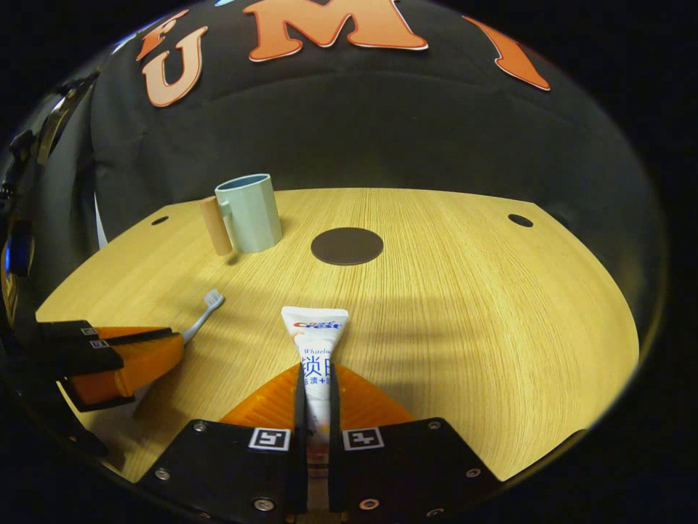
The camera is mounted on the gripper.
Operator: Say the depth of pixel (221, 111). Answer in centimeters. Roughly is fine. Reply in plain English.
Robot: From the viewpoint of this photo, pixel (221, 111) is 37 cm away.
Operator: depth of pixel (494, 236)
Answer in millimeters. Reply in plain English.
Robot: Pixel (494, 236) appears at a camera distance of 298 mm.
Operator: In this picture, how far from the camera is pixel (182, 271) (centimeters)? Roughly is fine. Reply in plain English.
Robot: The range from the camera to pixel (182, 271) is 27 cm.
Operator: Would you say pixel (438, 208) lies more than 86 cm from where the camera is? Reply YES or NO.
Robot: NO.
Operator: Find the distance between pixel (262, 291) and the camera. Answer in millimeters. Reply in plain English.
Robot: Pixel (262, 291) is at a depth of 232 mm.
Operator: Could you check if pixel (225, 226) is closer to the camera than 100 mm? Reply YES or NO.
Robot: NO.
